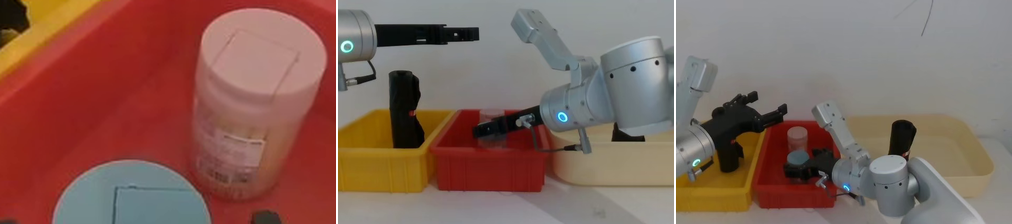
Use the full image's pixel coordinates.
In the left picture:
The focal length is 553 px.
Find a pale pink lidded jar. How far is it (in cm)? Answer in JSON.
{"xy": [255, 103], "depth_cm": 20.9}
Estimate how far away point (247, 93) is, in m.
0.207
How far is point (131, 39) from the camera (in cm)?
27.6
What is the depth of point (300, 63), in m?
0.212
